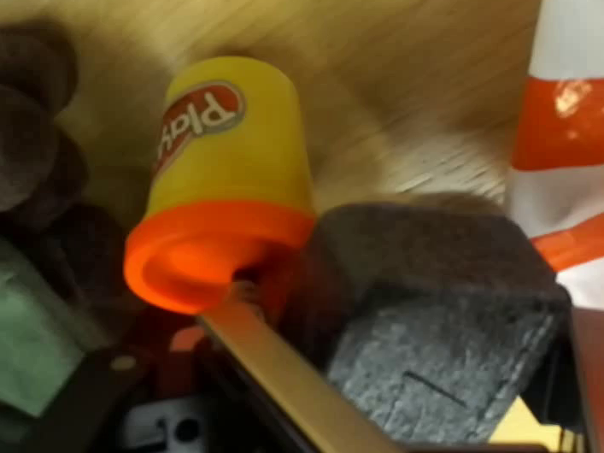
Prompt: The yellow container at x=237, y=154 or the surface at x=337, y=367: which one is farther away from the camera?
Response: The yellow container at x=237, y=154 is the farther one.

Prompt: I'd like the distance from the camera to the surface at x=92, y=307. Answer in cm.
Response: Approximately 20cm.

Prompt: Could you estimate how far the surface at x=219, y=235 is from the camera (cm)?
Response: It's about 14cm away.

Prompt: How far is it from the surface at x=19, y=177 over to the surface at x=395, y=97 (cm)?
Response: approx 10cm

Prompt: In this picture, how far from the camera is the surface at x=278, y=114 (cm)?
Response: 16cm or so.

